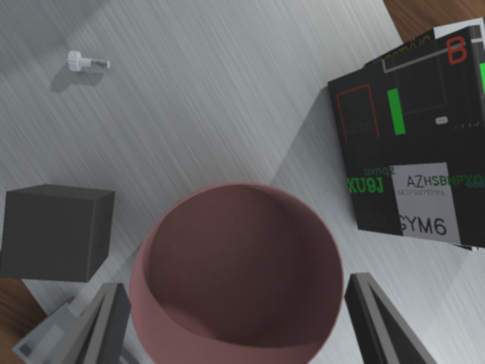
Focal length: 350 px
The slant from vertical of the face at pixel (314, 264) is 5 degrees.
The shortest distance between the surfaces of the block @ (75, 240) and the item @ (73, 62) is 2.9in.
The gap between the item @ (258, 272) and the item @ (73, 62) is 3.8in.
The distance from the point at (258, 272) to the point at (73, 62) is 7.2in.
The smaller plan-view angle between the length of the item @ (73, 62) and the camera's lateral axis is 4 degrees.
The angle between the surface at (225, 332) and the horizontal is 0 degrees.
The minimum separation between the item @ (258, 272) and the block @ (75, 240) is 0.9in.
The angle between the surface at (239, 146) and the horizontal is 0 degrees.
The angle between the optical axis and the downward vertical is 10 degrees.
